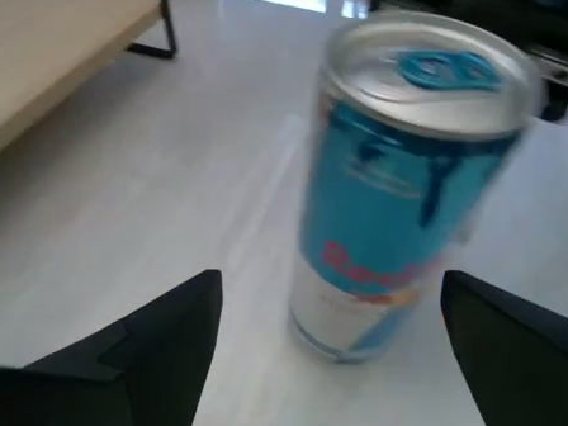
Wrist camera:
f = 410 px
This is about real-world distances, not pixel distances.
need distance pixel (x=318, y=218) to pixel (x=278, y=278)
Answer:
9.2 centimeters
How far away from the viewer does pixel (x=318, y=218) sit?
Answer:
12.7 centimeters
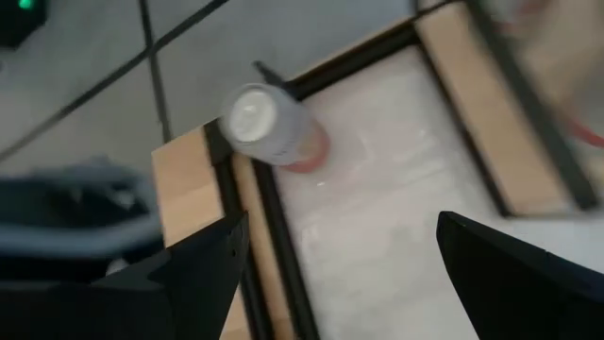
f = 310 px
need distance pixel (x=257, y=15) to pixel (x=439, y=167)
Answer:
140.5 centimeters
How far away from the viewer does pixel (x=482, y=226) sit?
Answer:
8.9 centimeters
